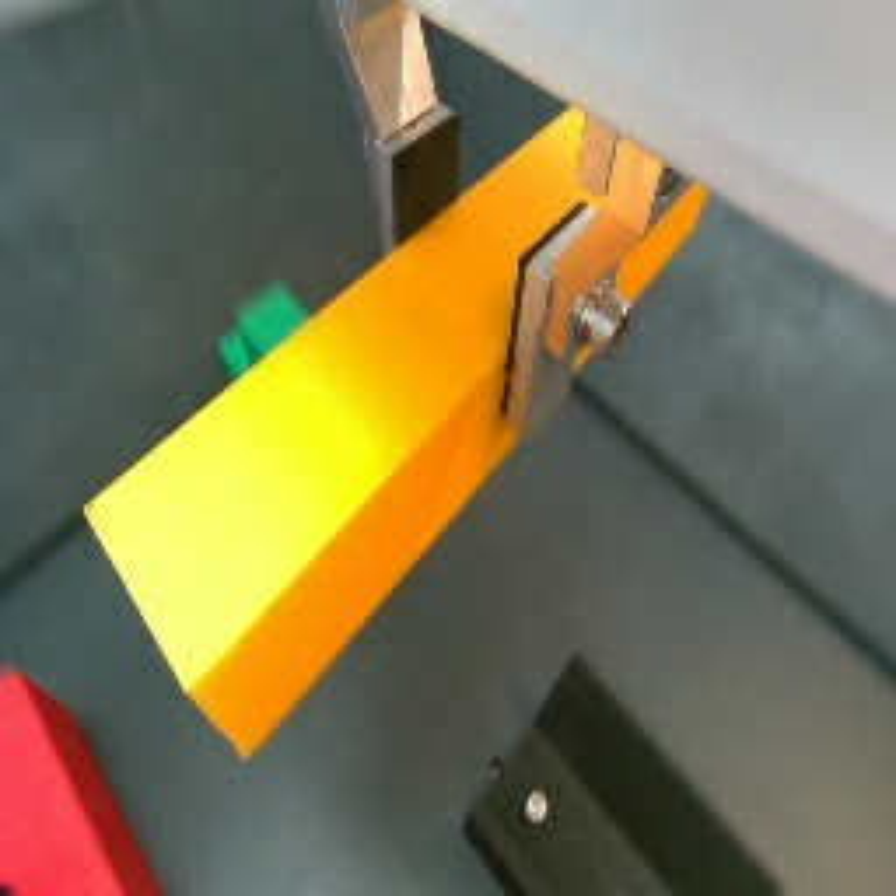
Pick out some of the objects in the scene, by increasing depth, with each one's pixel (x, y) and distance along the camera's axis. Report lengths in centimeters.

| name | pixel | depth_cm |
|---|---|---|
| red block | [64, 831] | 23.4 |
| green block | [274, 313] | 31.4 |
| green block | [232, 351] | 37.3 |

